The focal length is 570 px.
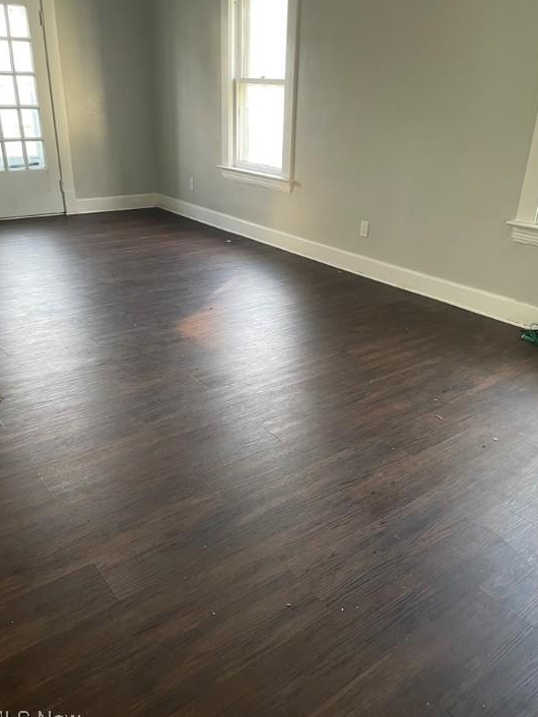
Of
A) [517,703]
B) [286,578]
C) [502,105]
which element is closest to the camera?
[517,703]

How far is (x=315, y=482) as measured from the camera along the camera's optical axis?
198 centimetres

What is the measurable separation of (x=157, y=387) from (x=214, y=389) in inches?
10.2

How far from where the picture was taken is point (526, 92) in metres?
3.05

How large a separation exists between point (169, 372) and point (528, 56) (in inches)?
98.9

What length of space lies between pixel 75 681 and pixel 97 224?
4874mm

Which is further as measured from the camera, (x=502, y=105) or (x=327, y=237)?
(x=327, y=237)

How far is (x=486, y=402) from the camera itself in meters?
2.53

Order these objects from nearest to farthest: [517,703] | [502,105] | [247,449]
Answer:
[517,703]
[247,449]
[502,105]

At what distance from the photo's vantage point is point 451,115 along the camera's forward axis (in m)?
3.43

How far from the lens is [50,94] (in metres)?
5.48

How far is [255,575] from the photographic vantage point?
1590 mm

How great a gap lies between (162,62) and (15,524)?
5390mm

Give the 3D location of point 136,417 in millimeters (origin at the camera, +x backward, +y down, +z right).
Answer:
(-2339, 244, -544)

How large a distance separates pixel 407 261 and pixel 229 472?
248cm

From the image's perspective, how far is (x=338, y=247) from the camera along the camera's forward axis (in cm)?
442

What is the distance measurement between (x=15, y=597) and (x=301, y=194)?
12.4 ft

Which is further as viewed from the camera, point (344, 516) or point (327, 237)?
point (327, 237)

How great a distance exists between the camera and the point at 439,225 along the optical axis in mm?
3678

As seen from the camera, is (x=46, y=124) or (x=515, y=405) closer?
(x=515, y=405)

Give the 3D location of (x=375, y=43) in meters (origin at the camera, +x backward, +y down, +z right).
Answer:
(-3.73, -2.08, 0.70)

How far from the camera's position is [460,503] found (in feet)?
6.23

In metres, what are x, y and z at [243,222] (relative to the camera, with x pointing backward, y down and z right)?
(-5.29, -1.27, -0.24)
